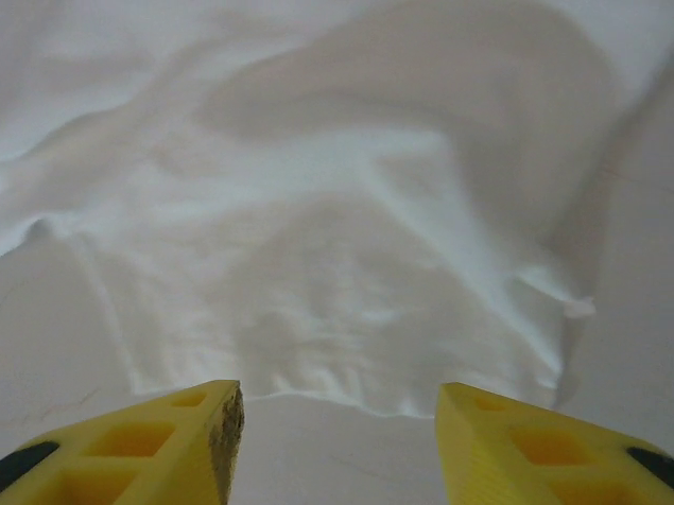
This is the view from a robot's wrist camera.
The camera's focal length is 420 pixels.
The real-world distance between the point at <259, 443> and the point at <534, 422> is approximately 5.9 in.
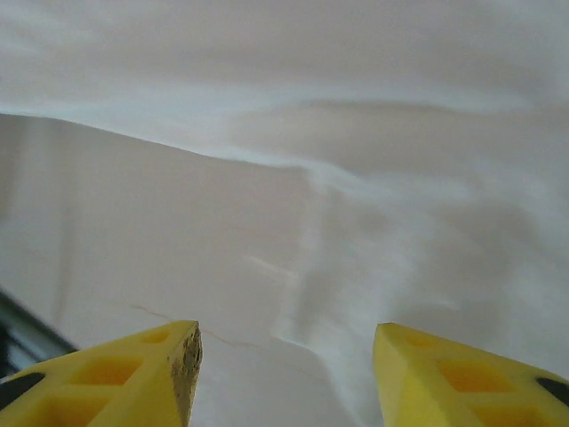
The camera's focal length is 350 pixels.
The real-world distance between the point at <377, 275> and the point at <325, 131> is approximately 2.5 in.
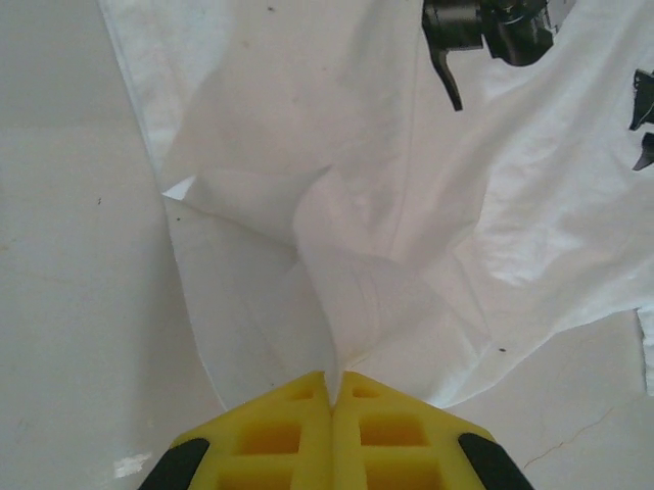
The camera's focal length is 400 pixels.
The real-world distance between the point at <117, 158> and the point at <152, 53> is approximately 2.2 in.
